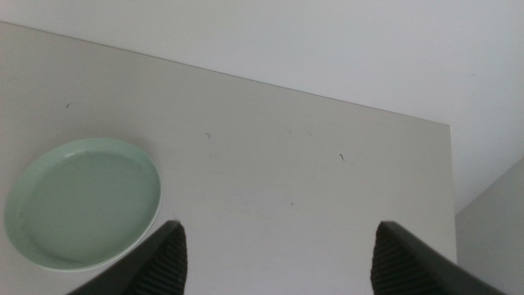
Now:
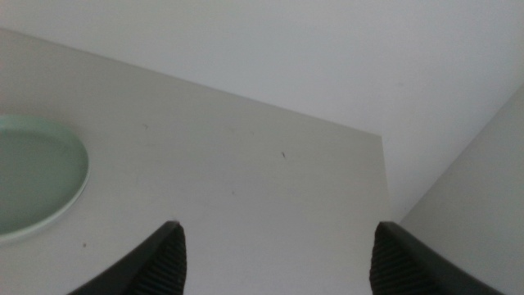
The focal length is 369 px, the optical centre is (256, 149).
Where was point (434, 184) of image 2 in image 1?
[509, 168]
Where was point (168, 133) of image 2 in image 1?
[228, 142]
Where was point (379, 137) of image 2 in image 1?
[447, 126]
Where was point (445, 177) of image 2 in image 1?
[522, 162]
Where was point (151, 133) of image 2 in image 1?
[212, 144]
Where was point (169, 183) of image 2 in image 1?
[232, 196]
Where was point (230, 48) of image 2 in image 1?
[284, 49]
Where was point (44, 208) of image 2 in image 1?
[127, 230]
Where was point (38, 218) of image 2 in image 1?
[123, 240]
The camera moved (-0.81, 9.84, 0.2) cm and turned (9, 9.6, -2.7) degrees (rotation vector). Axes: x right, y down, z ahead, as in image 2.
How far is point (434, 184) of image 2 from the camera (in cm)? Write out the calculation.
Same point in image 1: (509, 168)
Lens distortion: small
Without the rotation = (509, 168) rotated by (-9, -9.6, 2.7) degrees = (429, 232)
Disparity in y = 232 - 184 = 48 px
Pixels from centre = 232 - 149 = 83 px
Depth = (focal length * move down - pixels from centre * move ahead) / disparity = (369 * 9.84 - 83 * 0.2) / 48 = (3630.96 - 16.6) / 48 = 3614.36 / 48 = 75.3 cm
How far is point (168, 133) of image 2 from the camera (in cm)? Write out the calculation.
Same point in image 1: (228, 142)
Lens distortion: small
Without the rotation = (228, 142) rotated by (-9, -9.6, 2.7) degrees = (163, 198)
Disparity in y = 198 - 133 = 65 px
Pixels from centre = 198 - 149 = 49 px
Depth = (focal length * move down - pixels from centre * move ahead) / disparity = (369 * 9.84 - 49 * 0.2) / 65 = (3630.96 - 9.8) / 65 = 3621.16 / 65 = 55.7 cm
